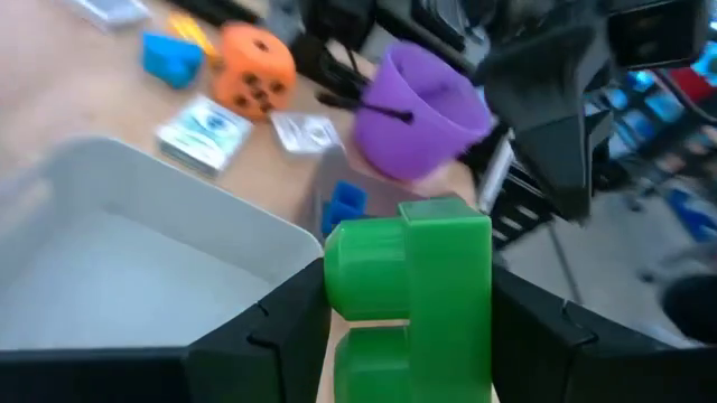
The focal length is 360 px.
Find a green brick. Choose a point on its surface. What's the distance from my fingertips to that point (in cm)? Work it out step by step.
Where the fingertips would meet: pixel (395, 268), depth: about 11.0 cm
Green brick: pixel (410, 286), depth: about 8.2 cm
Forward = object depth - fingertip depth = 8.2 - 11.0 = -2.8 cm
Right of the fingertips: about 0.1 cm
Down from the fingertips: about -0.1 cm
Straight-line distance = sqrt(forward^2 + right^2 + down^2) = sqrt((-2.8)^2 + 0.1^2 + (-0.1)^2) = 2.8 cm
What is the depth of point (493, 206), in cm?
75.1
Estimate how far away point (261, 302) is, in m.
0.075
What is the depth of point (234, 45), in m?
0.402
